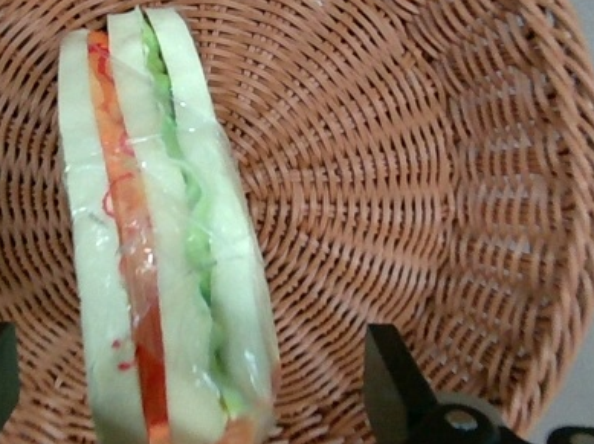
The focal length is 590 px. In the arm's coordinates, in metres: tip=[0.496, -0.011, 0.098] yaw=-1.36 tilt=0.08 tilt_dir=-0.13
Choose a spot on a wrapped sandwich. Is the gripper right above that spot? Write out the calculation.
Wrapped sandwich: at (161, 257)
Where the gripper would land: (195, 333)
Error right in the picture ≈ -0.010 m
Error up in the picture ≈ 0.022 m
Picture right, in the arm's axes = (cos(yaw), sin(yaw)) = (cos(-1.36), sin(-1.36)) = (0.209, -0.978)
Picture up, in the arm's axes = (-sin(yaw), cos(yaw)) = (0.978, 0.209)
Move = error right × picture right + error up × picture up = -0.010 × (0.209, -0.978) + 0.022 × (0.978, 0.209) = (0.019, 0.014) m
Goal = tip + move = (0.496, -0.011) + (0.019, 0.014) = (0.515, 0.003) m
Length of the move = √(0.019² + 0.014²) = 0.024 m
Lined up (within 0.02 m)? 0.024 ≥ 0.02, so no
